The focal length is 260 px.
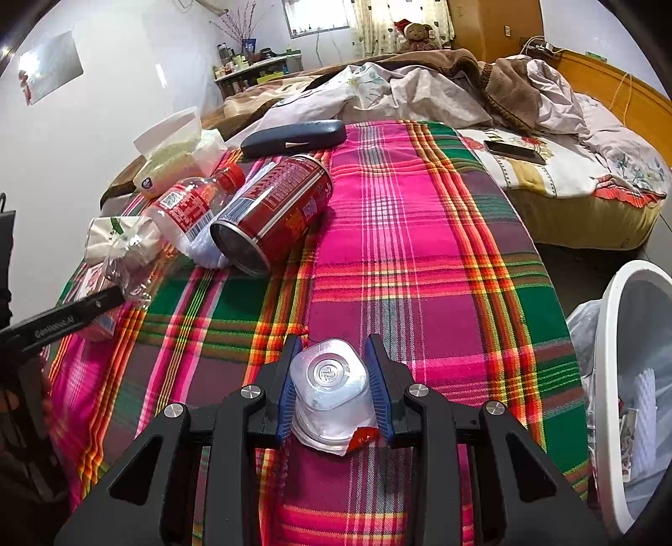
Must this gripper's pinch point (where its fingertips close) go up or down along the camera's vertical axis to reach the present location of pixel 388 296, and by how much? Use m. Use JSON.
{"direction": "up", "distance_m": 0.027}

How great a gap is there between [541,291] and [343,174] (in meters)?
0.198

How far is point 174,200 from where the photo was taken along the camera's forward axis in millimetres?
169

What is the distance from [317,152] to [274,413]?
287 mm

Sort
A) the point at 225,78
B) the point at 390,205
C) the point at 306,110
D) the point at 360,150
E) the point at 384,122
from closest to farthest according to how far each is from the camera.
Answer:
the point at 390,205 < the point at 360,150 < the point at 384,122 < the point at 306,110 < the point at 225,78

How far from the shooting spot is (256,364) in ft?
0.435

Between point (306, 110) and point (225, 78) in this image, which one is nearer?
point (306, 110)

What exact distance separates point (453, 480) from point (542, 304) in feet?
0.424

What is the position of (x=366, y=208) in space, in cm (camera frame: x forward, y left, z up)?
(19.7, -2.9, 5.6)

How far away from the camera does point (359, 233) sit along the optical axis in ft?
0.592

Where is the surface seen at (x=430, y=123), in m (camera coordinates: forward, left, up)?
(0.298, -0.144, 0.220)

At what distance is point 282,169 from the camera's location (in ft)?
0.539

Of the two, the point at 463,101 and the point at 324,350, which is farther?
the point at 463,101

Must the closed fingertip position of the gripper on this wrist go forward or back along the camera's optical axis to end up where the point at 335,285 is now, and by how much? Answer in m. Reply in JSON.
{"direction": "forward", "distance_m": 0.026}

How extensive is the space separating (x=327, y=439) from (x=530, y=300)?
13.5 cm

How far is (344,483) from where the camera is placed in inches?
3.41

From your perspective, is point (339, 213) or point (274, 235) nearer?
point (274, 235)

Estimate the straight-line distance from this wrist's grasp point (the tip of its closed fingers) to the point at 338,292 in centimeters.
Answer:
3.7

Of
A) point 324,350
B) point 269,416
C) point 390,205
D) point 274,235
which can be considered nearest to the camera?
point 269,416

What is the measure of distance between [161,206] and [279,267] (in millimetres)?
108

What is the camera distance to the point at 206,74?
4.973 ft

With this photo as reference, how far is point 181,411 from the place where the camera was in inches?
2.45

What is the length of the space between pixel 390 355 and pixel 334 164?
208 millimetres

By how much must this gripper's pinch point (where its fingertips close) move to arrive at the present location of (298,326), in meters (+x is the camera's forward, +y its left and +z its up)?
(0.013, 0.018, 0.010)

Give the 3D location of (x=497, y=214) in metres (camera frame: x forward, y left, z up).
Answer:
(0.169, -0.133, 0.051)

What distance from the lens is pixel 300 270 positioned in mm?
169

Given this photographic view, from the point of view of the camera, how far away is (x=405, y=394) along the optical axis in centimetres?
7.4
